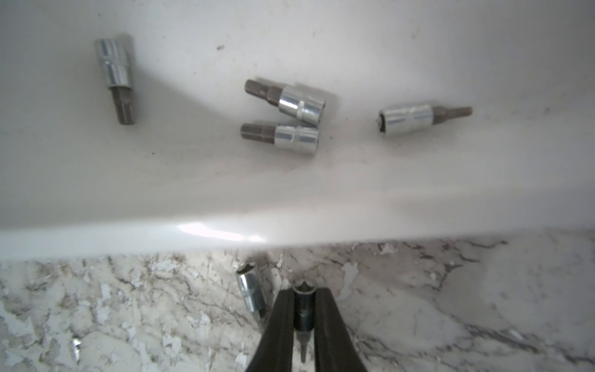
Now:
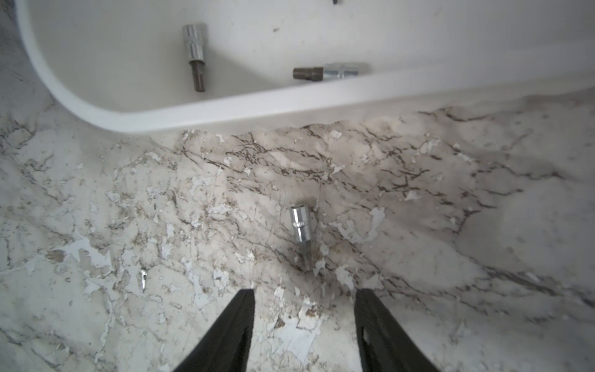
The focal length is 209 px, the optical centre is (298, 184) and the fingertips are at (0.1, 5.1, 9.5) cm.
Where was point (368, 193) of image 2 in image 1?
[339, 246]
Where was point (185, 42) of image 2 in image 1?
[101, 63]
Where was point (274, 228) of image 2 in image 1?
[231, 287]
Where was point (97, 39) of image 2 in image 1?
out of view
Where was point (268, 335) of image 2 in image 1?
out of view
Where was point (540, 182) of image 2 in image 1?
[525, 233]
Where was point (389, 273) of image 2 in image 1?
[364, 335]
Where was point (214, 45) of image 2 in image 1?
[143, 64]
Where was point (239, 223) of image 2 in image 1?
[189, 281]
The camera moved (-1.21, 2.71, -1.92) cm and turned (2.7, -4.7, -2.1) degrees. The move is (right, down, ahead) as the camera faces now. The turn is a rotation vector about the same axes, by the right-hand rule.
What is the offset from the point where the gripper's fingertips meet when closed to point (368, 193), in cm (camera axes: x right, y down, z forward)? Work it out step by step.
Match in image 1: (339, 246)
Lens distortion: small
Corrected for the turn = (339, 246) rotated by (-2.7, 4.7, 2.1) degrees = (355, 260)
Disparity in y = 260 - 193 = 67 px
Pixels from centre = 260 - 184 = 76 px
Depth = (focal length · move down - pixels from centre · move ahead) / disparity = (209 · 2.71 - 76 · (-1.92)) / 67 = (566.39 - (-145.92)) / 67 = 712.31 / 67 = 10.6 cm
Right of the camera = (x - centre x) · depth / focal length = (368 - 298) · 10.6 / 209 = 3.6 cm
Down from the camera = (y - centre y) · depth / focal length = (193 - 184) · 10.6 / 209 = 0.5 cm
From the fingertips = (right, down, depth) - fingertips = (3.6, 0.5, 10.6) - (0.1, 5.1, 9.5) = (3.5, -4.6, 1.1) cm
Between the fingers? no
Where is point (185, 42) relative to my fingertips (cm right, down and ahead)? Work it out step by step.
Match in image 1: (101, 63)
Lens distortion: small
Corrected for the turn = (101, 63) rotated by (-2.7, 4.7, 2.1) degrees = (139, 77)
Disparity in x = 139 - 185 = -46 px
Pixels from centre = 139 - 298 = -159 px
Depth = (focal length · move right - pixels from centre · move ahead) / disparity = (209 · (-1.21) - (-159) · (-1.92)) / (-46) = (-252.89 - 305.28) / (-46) = -558.17 / (-46) = 12.1 cm
Right of the camera ≈ -6.6 cm
Down from the camera ≈ -7.7 cm
From the fingertips = (right, down, depth) - fingertips = (-6.6, -7.7, 12.1) - (0.1, 5.1, 9.5) = (-6.7, -12.8, 2.6) cm
Between the fingers? no
